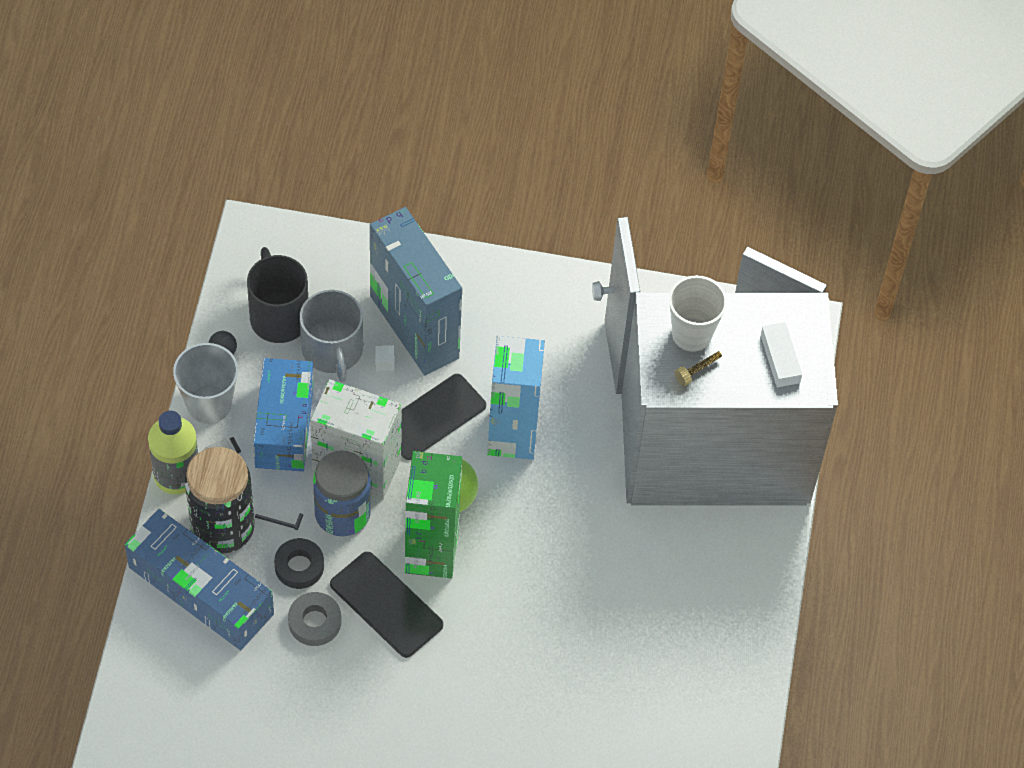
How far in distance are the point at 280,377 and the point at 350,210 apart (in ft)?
3.238

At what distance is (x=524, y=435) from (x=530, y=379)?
134 millimetres

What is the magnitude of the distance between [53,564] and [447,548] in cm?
96.8

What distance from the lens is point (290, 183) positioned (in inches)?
192.10

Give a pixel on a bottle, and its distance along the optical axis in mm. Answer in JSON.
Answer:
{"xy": [171, 451], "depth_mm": 3802}

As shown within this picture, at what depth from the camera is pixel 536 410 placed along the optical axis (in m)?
3.825

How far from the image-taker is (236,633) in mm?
3742

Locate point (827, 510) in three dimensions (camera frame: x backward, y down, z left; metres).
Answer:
(-4.604, 0.202, -0.503)

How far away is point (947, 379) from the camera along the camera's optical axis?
4.735m

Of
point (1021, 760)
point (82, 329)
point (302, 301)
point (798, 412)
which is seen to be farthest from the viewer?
point (82, 329)

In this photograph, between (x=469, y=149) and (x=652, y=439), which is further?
(x=469, y=149)

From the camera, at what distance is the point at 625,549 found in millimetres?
3879

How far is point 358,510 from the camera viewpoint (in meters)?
3.818

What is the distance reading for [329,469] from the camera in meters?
3.794

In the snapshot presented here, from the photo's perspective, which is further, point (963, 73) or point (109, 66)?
point (109, 66)

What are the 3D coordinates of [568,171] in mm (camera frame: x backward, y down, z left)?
(-4913, -362, -96)

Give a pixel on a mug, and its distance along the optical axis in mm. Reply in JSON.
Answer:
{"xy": [276, 297], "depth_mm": 4053}

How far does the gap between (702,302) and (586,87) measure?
4.439 feet

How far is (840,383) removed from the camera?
15.496ft
